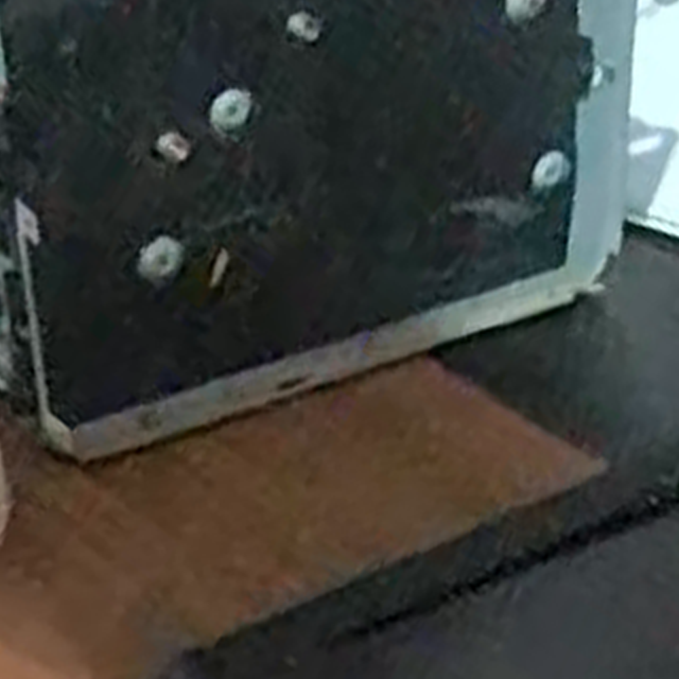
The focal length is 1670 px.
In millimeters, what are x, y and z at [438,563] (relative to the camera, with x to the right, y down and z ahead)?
(24, 54, 402)

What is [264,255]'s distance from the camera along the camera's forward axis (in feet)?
1.660

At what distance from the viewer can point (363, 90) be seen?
49.8cm

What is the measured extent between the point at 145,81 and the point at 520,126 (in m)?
0.135

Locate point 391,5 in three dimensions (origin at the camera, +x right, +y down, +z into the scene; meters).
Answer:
(0.015, -0.099, 0.492)

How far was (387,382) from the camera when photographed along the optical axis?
0.530 metres

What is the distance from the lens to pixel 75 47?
17.73 inches

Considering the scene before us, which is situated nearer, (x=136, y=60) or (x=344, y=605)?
(x=344, y=605)

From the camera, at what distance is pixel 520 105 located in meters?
0.533

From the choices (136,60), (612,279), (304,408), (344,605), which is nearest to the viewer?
(344,605)

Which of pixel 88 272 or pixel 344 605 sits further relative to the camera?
pixel 88 272

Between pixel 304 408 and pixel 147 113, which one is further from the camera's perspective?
pixel 304 408

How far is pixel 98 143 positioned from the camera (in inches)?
18.29

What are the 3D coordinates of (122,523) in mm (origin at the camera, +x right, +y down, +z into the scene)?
(-62, 53, 484)

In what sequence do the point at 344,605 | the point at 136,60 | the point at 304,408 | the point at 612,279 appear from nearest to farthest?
the point at 344,605 < the point at 136,60 < the point at 304,408 < the point at 612,279

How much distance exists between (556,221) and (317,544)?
160 millimetres

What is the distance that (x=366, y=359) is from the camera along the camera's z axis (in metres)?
0.538

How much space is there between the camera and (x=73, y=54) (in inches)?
17.76

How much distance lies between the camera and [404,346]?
551mm

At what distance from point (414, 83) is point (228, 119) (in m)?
0.063

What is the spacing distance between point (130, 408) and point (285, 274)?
6.2cm

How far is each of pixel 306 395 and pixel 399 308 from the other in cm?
4.7

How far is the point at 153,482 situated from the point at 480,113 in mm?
154
